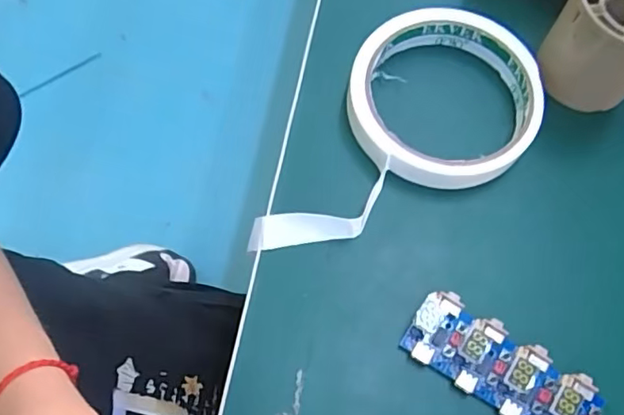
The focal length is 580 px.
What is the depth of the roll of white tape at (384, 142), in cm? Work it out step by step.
Opposite edges: (249, 251), (531, 54)
Real size ~ 16.4 cm
Apparent size = sqrt((531 - 249)**2 + (251 - 54)**2) = 344 px
Depth = focal length * real size / apparent size = 580 * 16.4 / 344 = 27.7 cm
